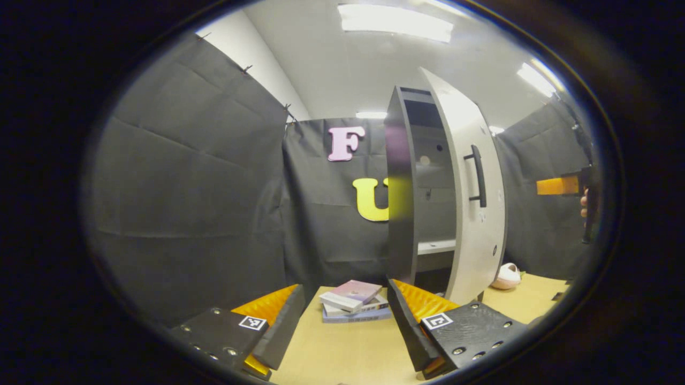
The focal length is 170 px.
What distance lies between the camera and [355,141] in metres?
1.292

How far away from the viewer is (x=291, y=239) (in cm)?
107.4

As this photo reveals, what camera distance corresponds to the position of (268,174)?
3.417 feet

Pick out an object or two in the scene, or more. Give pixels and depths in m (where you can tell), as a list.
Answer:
- dark grey cabinet [399,203]: 0.608 m
- wooden table [348,348]
- white shelf [436,246]: 0.470 m

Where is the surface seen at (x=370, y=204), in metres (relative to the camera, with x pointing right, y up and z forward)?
(0.184, -0.084, 1.111)

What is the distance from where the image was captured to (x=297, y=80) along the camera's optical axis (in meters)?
2.081

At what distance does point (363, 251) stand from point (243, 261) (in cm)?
70.7

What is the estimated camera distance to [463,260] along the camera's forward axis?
232 millimetres

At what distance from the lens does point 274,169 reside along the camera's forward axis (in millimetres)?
1113

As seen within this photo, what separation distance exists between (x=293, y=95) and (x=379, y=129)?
5.933 ft

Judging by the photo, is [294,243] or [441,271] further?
[294,243]

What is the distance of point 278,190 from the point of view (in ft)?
3.658

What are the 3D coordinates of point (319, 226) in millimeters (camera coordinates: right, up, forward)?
(-148, -247, 1077)

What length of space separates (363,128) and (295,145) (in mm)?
583

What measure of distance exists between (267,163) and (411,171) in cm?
90.8

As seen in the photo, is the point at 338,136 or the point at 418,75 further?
the point at 418,75

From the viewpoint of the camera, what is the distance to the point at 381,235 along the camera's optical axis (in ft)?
3.378

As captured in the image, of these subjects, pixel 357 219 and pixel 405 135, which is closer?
pixel 405 135
